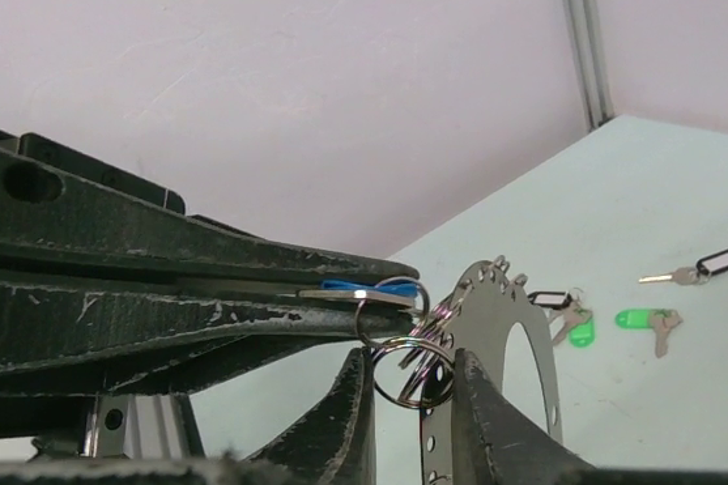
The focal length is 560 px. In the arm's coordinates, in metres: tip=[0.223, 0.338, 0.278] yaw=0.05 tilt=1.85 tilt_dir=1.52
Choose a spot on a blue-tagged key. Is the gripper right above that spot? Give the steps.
Blue-tagged key: pixel (366, 290)
Where the gripper would land: (419, 363)
Offset right in the picture ≈ -0.001 m
Offset up in the picture ≈ -0.006 m (measured in the arm's xy plane; from this camera angle, the point appears above the landing spot)
Picture right, in the arm's axes = (cos(yaw), sin(yaw)) = (cos(0.05), sin(0.05)) = (0.999, 0.050)
Picture up, in the arm's axes = (-sin(yaw), cos(yaw)) = (-0.050, 0.999)
Move = offset right · picture right + offset up · picture up = -0.001 · (0.999, 0.050) + (-0.006) · (-0.050, 0.999) = (-0.001, -0.006) m
Target = tip + move = (0.223, 0.338) + (-0.001, -0.006) = (0.222, 0.332) m
Distance to move = √((-0.001)² + (-0.006)²) = 0.006 m
Lined up (within 0.02 m)? 0.006 < 0.02, so yes
